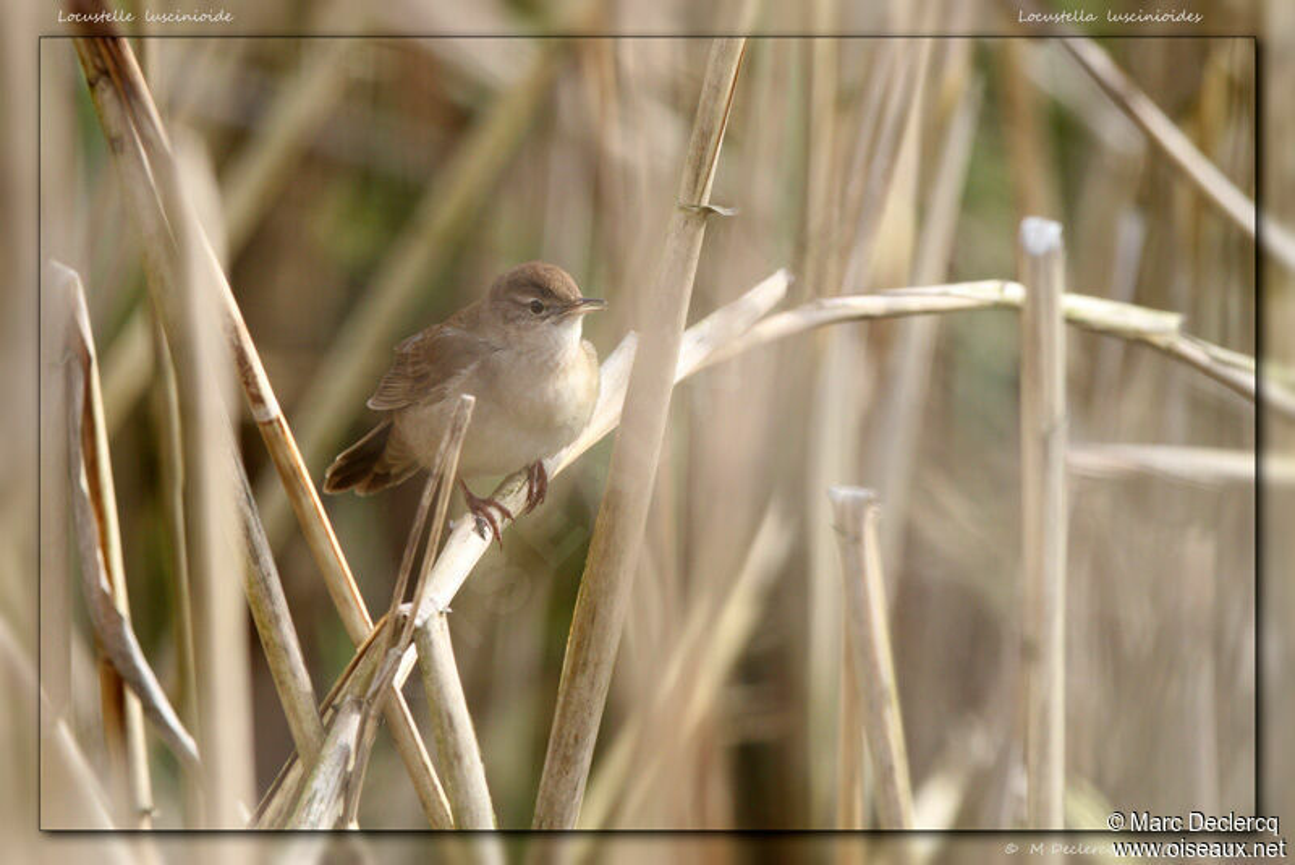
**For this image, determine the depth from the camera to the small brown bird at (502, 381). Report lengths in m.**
0.657 m

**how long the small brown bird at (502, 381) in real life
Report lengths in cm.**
13.0 cm

